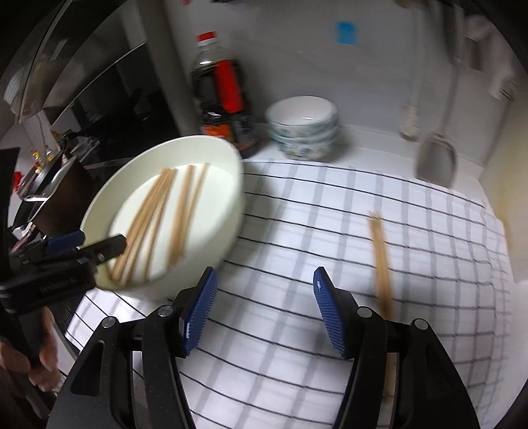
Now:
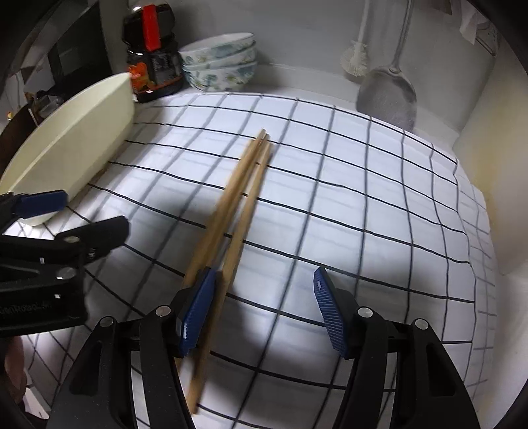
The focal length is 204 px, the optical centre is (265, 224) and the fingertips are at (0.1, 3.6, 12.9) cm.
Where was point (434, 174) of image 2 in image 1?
[468, 220]
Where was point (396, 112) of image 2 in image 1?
[444, 172]
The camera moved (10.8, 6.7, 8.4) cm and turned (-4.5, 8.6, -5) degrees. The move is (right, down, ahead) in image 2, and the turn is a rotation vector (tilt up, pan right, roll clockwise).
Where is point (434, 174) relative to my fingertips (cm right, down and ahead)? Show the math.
In image 1: (468, 220)
Lens distortion: too large to triangulate
Depth by eye: about 18.1 cm
Right of the camera: about 21.0 cm
Down from the camera: about -6.3 cm
Offset = (right, down, depth) - fingertips = (21.0, -6.3, 18.1) - (0.1, 3.6, 12.9) = (20.9, -9.9, 5.2) cm
Is that point where the fingertips would close? no
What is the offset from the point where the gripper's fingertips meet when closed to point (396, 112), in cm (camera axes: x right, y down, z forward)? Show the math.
In image 1: (444, 172)
Lens distortion: too large to triangulate
Depth by eye: about 20.1 cm
Right of the camera: about 17.7 cm
Down from the camera: about -15.2 cm
Offset = (right, down, depth) - fingertips = (17.7, -15.2, 20.1) - (0.1, 3.6, 12.9) = (17.6, -18.8, 7.2) cm
Is that point where the fingertips would close? no
